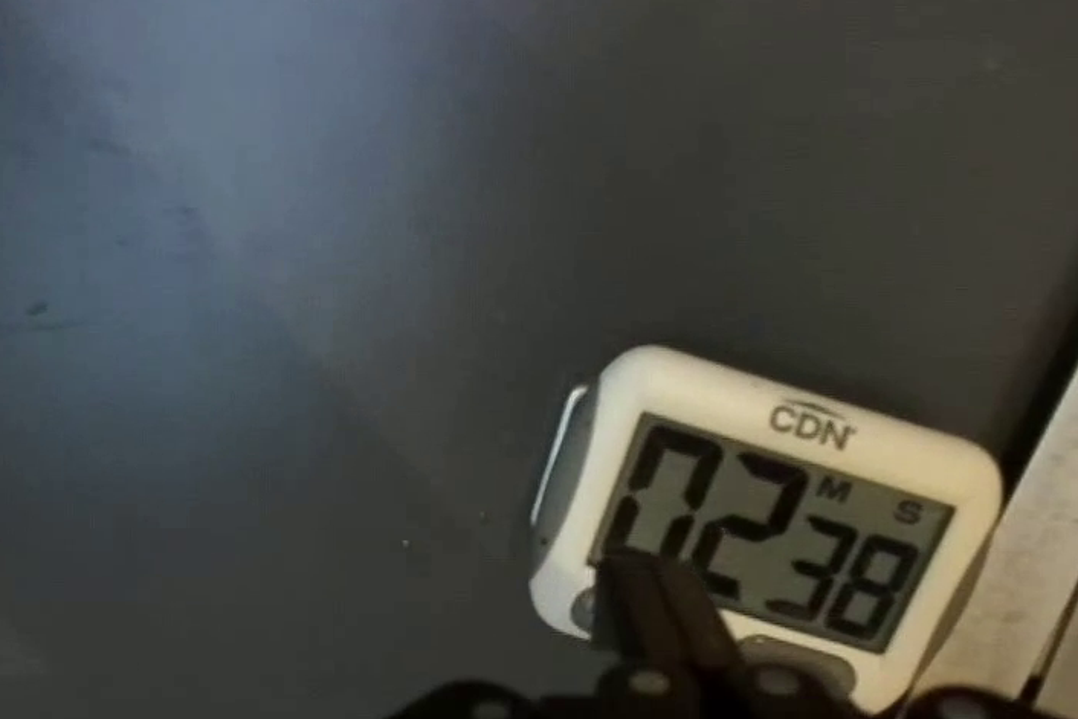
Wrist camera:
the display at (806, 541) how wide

Somewhere near 3.3 cm.

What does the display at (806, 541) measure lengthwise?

Roughly 6.2 cm.

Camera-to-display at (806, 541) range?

That's 21.9 cm.

